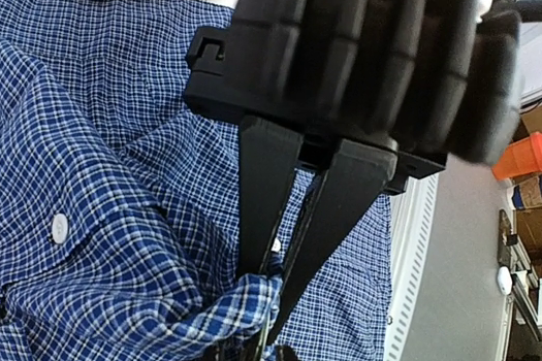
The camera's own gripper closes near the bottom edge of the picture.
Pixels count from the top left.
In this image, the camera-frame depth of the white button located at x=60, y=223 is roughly 13.7 centimetres.
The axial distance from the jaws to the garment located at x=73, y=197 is 5.6 centimetres.
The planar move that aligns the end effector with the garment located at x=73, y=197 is 7.4 centimetres left and 2.4 centimetres up.
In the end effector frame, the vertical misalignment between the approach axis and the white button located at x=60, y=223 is 1.2 centimetres up.
